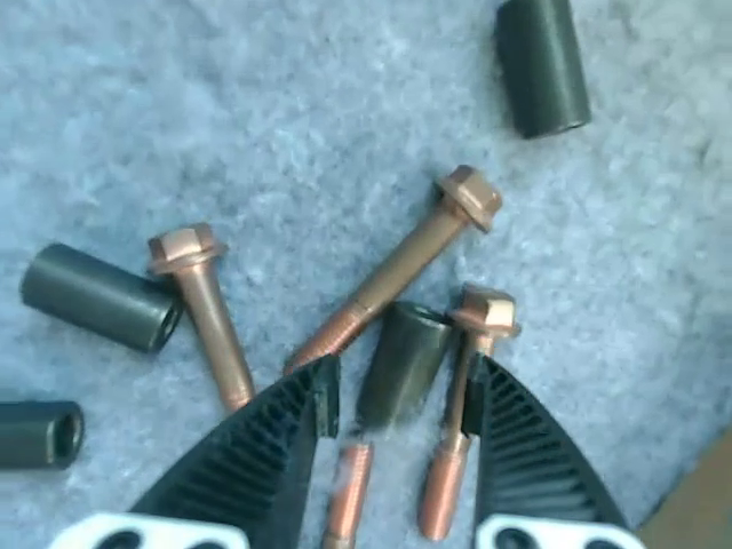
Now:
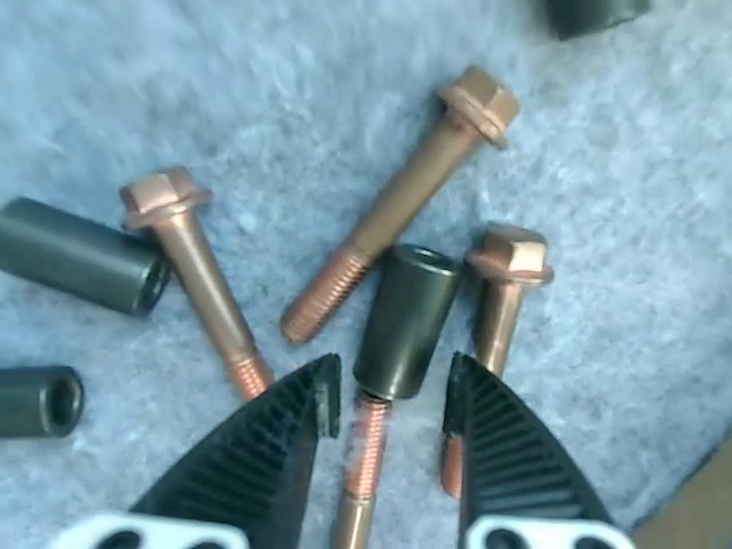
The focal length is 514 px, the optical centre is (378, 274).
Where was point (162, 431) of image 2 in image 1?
[155, 469]
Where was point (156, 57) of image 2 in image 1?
[192, 133]
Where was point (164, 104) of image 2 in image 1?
[195, 171]
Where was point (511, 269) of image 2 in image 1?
[487, 323]
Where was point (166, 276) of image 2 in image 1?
[177, 319]
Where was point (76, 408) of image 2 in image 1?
[75, 444]
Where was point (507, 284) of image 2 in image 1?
[483, 336]
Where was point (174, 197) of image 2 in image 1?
[198, 248]
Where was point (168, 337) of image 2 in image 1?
[174, 377]
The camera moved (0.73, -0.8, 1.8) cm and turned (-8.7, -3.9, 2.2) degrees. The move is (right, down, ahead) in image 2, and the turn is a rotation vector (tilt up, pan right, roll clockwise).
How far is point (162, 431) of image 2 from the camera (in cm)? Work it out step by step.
Same point in image 1: (155, 469)
Lens distortion: small
With the camera's turn undone = (155, 469) rotated by (8.7, 3.9, -2.2) degrees = (210, 387)
Parallax in x = 210 - 162 = 48 px
Pixels from centre = 210 - 378 = -168 px
Depth = (focal length × move right - pixels from centre × move ahead) / parallax = (514 × 0.73 - (-168) × 1.8) / 48 = (375.22 - (-302.4)) / 48 = 677.62 / 48 = 14.1 cm
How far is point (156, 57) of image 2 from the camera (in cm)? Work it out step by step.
Same point in image 1: (192, 133)
Lens distortion: small
With the camera's turn undone = (192, 133) rotated by (8.7, 3.9, -2.2) degrees = (215, 56)
Parallax in x = 215 - 156 = 59 px
Pixels from centre = 215 - 378 = -163 px
Depth = (focal length × move right - pixels from centre × move ahead) / parallax = (514 × 0.73 - (-163) × 1.8) / 59 = (375.22 - (-293.4)) / 59 = 668.62 / 59 = 11.3 cm
